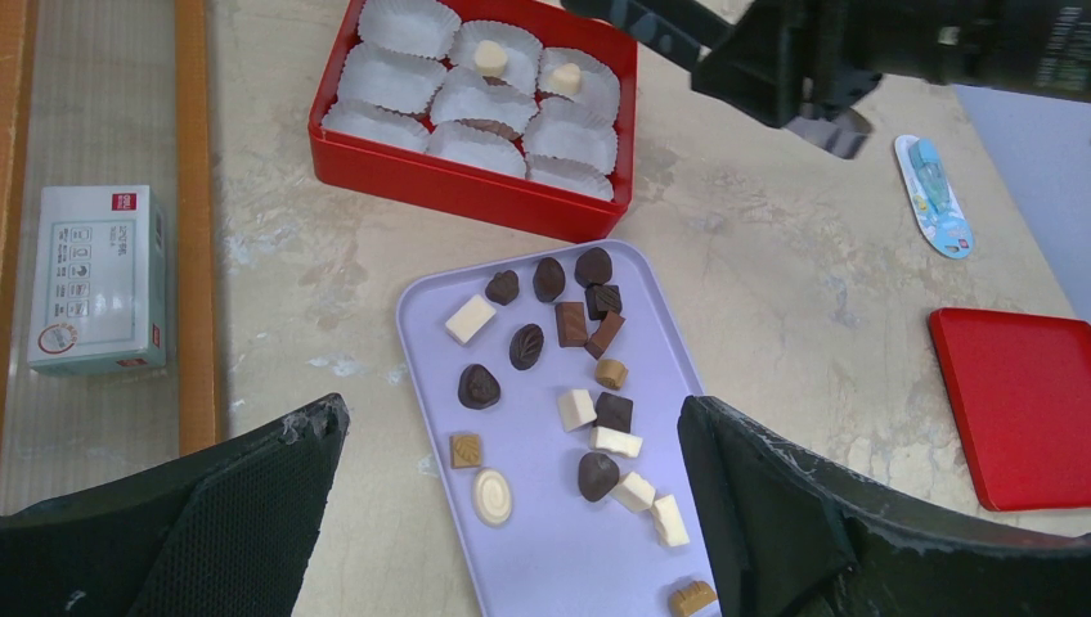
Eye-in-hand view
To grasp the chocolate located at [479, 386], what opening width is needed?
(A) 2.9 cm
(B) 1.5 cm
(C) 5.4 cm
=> A
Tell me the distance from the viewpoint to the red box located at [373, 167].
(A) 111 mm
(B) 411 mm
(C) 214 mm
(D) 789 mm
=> B
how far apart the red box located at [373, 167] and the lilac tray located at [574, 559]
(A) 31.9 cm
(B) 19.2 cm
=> A
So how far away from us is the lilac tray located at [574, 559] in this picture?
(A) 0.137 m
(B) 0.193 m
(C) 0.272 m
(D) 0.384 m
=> D
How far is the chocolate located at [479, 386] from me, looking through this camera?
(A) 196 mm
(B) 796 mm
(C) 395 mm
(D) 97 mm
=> C
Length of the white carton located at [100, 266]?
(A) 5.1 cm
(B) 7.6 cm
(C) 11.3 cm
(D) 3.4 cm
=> C
